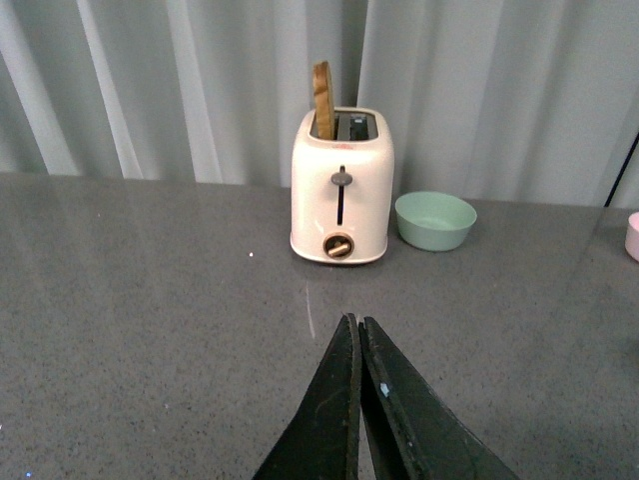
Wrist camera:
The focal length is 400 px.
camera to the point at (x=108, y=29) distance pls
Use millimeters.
631 mm.
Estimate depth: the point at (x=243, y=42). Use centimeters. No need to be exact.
66 cm.
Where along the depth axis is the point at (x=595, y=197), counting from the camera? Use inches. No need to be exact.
28 in.
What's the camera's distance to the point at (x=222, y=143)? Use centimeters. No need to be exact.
72 cm.
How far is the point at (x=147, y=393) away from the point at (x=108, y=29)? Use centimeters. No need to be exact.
58 cm.
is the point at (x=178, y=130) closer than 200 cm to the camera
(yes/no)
Yes.
